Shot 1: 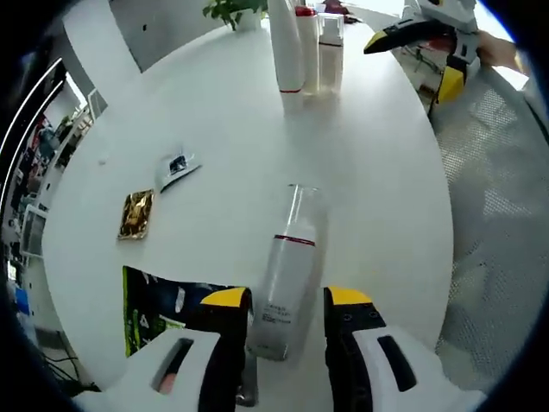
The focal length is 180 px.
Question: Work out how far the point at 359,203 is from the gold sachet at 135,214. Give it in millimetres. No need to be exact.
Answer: Approximately 249 millimeters.

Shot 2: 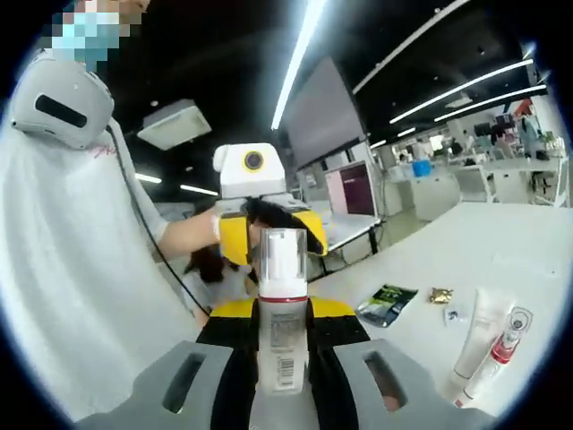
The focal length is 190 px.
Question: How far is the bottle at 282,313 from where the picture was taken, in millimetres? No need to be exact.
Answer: Approximately 94 millimeters.

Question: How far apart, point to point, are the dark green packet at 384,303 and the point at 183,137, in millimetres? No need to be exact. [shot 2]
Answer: Approximately 3358 millimeters.

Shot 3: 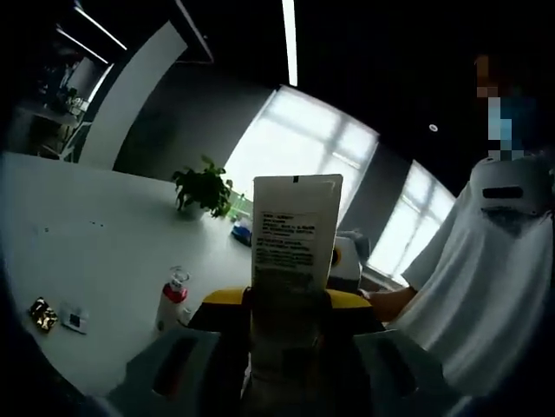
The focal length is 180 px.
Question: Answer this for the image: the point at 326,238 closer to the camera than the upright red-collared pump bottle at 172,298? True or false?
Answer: True.

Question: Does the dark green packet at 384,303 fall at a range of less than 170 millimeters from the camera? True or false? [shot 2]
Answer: False.

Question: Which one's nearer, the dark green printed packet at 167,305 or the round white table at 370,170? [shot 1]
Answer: The dark green printed packet.

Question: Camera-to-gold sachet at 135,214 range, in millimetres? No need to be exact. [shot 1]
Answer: Approximately 178 millimeters.

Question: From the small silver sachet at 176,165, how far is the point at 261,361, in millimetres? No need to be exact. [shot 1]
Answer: Approximately 222 millimeters.

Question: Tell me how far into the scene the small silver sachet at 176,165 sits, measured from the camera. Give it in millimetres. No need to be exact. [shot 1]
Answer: Approximately 197 millimeters.

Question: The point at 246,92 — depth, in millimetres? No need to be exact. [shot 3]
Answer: Approximately 2468 millimeters.

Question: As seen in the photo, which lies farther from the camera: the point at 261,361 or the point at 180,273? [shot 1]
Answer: The point at 180,273.

